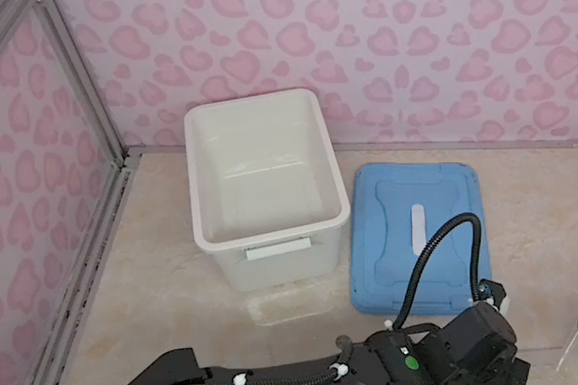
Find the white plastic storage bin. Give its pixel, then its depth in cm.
(267, 194), 115.4 cm
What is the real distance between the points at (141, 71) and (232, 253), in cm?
45.6
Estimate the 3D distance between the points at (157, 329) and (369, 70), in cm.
59.7
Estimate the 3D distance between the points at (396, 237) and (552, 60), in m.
0.445
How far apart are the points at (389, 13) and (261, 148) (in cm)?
35.0
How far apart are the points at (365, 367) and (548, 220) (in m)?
0.662
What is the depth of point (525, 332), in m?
0.975
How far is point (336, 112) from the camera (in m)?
1.200
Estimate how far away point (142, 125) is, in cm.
122.2
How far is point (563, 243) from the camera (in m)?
1.082
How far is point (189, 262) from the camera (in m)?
1.063
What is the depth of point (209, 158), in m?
1.131
